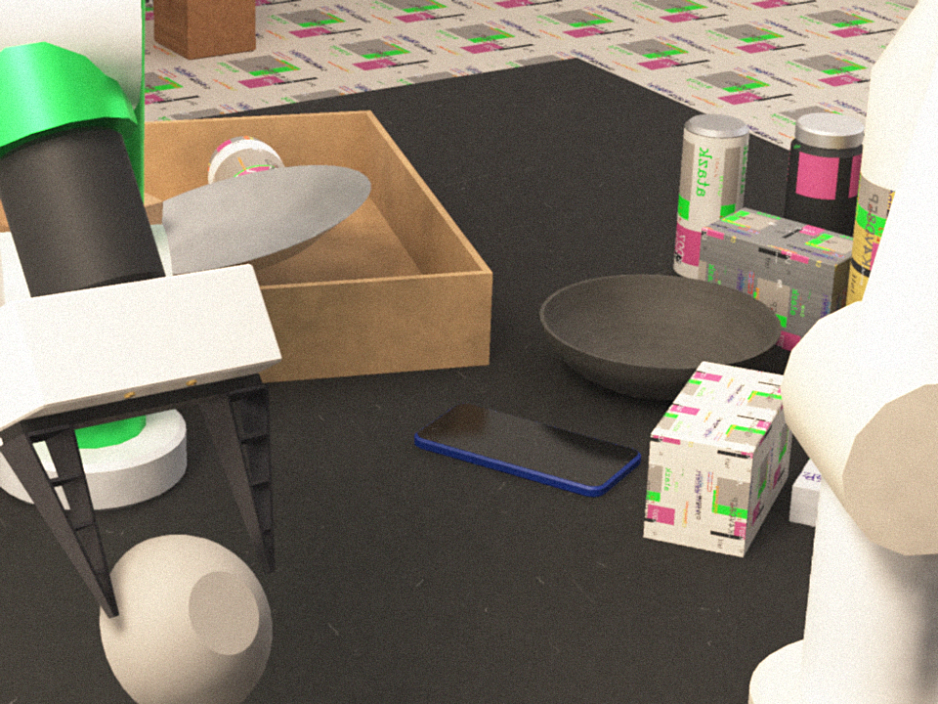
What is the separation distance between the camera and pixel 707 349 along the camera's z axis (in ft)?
5.85

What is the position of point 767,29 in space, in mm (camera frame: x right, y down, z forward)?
(636, -686, 4933)

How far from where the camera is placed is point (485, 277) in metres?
1.73

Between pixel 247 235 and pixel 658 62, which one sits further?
pixel 658 62

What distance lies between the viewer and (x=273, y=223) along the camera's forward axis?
6.082 feet

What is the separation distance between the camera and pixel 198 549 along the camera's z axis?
1.01 m

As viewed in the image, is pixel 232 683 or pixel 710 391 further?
pixel 710 391

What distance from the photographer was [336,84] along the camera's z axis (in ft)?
14.65

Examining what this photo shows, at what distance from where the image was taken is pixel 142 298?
100.6 centimetres

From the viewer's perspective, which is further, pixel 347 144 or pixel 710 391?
pixel 347 144

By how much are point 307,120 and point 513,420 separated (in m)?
0.52

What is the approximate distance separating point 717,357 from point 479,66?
2.90 m

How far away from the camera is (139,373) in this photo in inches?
39.10

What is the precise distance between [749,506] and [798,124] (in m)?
0.50

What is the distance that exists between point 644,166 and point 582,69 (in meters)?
0.32

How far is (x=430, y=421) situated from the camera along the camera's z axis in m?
1.67

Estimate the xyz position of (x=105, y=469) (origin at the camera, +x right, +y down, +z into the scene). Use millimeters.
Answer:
(-237, 77, 1508)
